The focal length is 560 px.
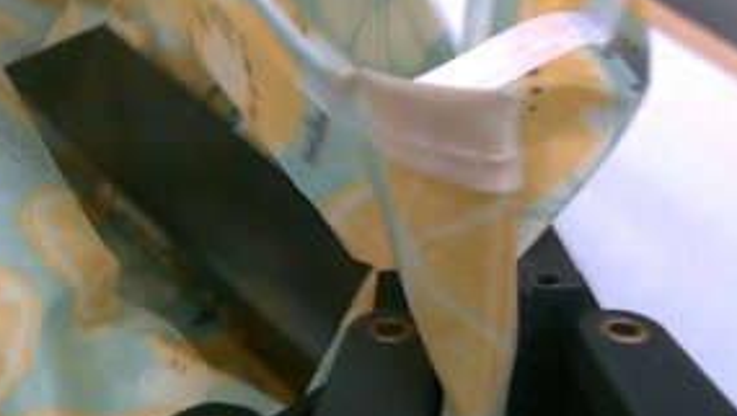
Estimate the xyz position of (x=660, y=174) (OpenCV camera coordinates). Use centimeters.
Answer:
(17.7, -2.0, 32.5)

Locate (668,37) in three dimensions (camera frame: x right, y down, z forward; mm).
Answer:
(231, -132, 411)

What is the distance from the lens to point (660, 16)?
0.453 meters

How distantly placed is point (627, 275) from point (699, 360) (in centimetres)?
5.2

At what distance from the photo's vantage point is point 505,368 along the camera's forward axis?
6.3 cm

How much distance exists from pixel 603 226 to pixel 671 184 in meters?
0.063

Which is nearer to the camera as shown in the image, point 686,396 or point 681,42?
point 686,396

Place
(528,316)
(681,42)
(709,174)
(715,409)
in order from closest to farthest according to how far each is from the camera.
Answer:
(715,409) → (528,316) → (709,174) → (681,42)

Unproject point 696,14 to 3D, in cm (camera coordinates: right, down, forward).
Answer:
(98.2, -58.1, 158.1)

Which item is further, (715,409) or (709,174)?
(709,174)

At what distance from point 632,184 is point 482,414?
29.3 cm

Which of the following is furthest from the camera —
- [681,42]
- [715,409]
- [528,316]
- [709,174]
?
[681,42]

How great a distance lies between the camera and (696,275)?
28.7cm

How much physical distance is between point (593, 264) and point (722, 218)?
0.330 ft

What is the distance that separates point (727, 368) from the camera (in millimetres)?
259

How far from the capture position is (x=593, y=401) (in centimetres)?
6.0

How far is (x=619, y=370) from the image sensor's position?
5.8 centimetres

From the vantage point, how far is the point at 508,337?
0.063 meters

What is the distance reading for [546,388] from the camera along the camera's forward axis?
74 millimetres

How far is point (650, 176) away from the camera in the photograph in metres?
0.322

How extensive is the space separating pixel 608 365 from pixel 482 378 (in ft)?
0.046

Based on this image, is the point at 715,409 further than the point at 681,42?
No

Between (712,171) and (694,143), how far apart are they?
0.076 feet
